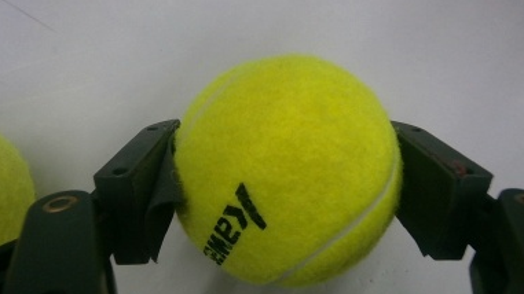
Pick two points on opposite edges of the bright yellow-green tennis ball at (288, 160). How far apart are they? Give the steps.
Real size ≈ 5.2 cm
Opposite edges: (288, 55), (288, 285)
Size in pixels = 285 - 55 = 230 px
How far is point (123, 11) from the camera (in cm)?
13.6
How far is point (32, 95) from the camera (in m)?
0.126
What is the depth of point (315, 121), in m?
0.058
